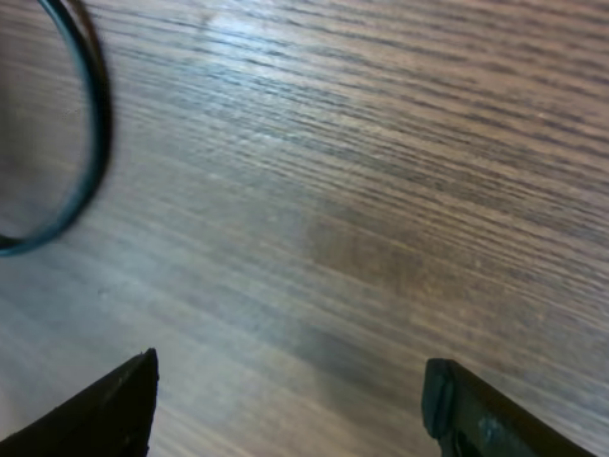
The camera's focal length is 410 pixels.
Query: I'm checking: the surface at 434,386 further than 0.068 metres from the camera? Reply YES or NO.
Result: YES
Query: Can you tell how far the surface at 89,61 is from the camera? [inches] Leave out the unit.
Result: 5.3
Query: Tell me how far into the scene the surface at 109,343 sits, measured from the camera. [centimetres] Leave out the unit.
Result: 16.3
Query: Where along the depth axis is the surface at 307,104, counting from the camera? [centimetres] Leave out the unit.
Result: 11.1
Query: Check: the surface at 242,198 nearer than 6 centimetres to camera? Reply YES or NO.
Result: NO
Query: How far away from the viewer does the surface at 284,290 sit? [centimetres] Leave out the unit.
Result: 12.7
